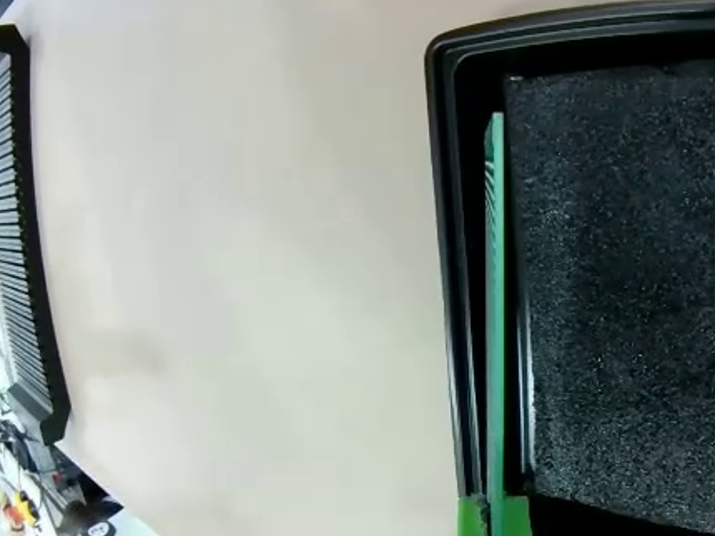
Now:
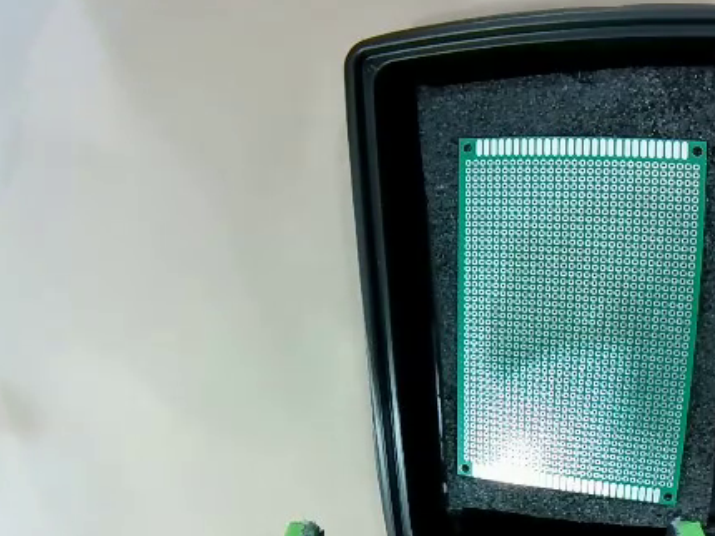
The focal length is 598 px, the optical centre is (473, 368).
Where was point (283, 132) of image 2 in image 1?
[384, 117]
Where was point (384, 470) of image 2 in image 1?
[469, 451]
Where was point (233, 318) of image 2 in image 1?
[343, 293]
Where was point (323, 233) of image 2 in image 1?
[423, 217]
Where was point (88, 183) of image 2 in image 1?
[208, 159]
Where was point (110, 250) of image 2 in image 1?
[231, 222]
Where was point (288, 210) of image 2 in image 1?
[391, 193]
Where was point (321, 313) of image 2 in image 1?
[422, 294]
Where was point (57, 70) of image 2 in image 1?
[173, 51]
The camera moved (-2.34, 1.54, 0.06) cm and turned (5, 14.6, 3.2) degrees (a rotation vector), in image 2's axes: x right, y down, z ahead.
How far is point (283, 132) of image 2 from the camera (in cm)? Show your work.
Match in image 1: (384, 117)
Lens distortion: too large to triangulate
Estimated depth ≈ 22.1 cm
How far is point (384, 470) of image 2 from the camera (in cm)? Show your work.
Match in image 1: (469, 451)
Lens distortion: small
Without the rotation = (469, 451) rotated by (-5, -14.6, -3.2) degrees = (318, 514)
Disparity in x = 318 - 384 = -66 px
Pixels from centre = 318 - 473 = -155 px
Depth = (focal length · move right - pixels from centre · move ahead) / disparity = (598 · (-2.34) - (-155) · 0.06) / (-66) = (-1399.32 - (-9.3)) / (-66) = -1390.02 / (-66) = 21.1 cm
